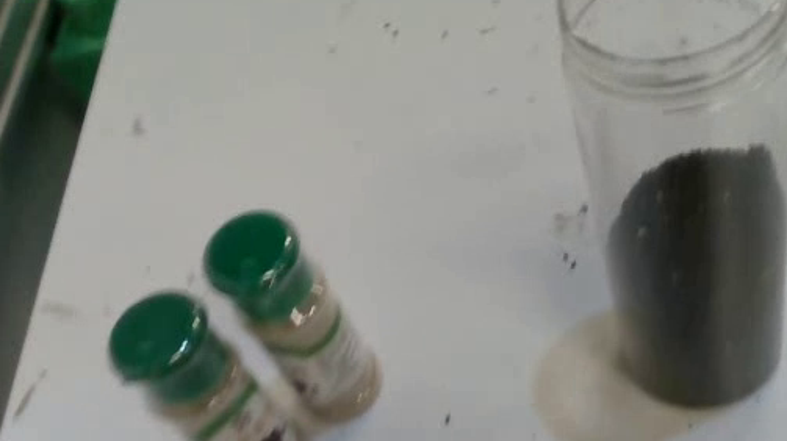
<question>Find the true width of the green-capped spice bottle located at (x=258, y=266). In cm, please. Round it. Return JSON.</question>
<answer>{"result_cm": 3}</answer>
<question>Depth-wise, the jar located at (x=676, y=63) or the green-capped spice bottle located at (x=258, y=266): which comes first? Return JSON.</question>
<answer>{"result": "jar"}</answer>
